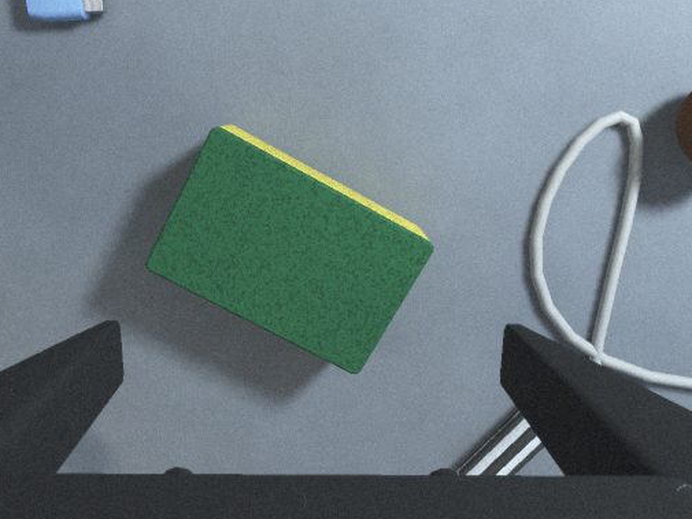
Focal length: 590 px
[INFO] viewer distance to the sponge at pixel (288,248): 10 inches
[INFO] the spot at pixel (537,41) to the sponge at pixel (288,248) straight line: 6 inches
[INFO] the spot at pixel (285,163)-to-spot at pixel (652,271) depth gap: 2 inches
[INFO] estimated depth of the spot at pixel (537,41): 10 inches
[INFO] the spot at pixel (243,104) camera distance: 11 inches
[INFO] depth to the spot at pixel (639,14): 10 inches
